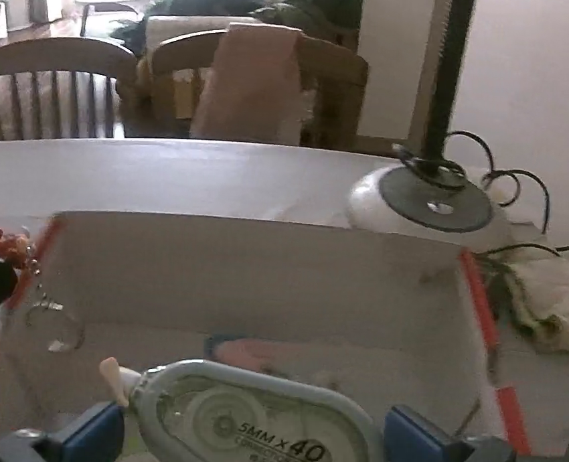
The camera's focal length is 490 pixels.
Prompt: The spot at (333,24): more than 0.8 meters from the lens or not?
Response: Yes

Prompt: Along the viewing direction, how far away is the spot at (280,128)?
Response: About 1.00 meters

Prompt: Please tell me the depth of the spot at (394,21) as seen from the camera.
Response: About 1.77 meters

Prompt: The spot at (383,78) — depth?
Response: About 1.92 meters

